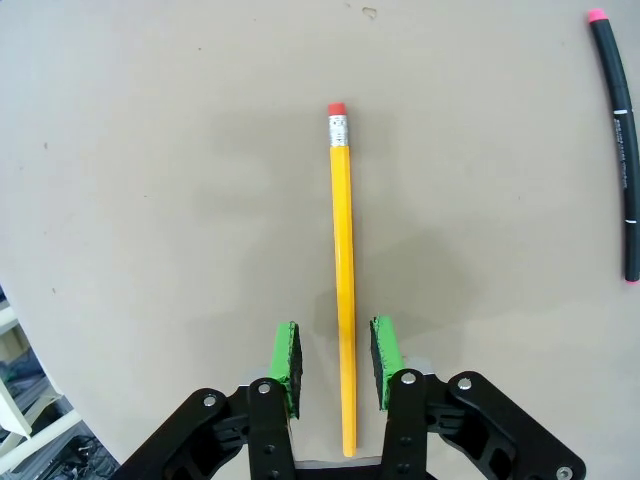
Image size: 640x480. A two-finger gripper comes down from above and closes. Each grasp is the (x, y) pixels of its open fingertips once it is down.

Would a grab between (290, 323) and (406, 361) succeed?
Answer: Yes

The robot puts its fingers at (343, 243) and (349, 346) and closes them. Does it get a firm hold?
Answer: No

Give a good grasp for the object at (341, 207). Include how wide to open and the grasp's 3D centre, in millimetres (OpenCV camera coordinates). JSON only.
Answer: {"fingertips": [[315, 317], [378, 317]], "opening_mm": 29, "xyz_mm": [13, 34, 166]}

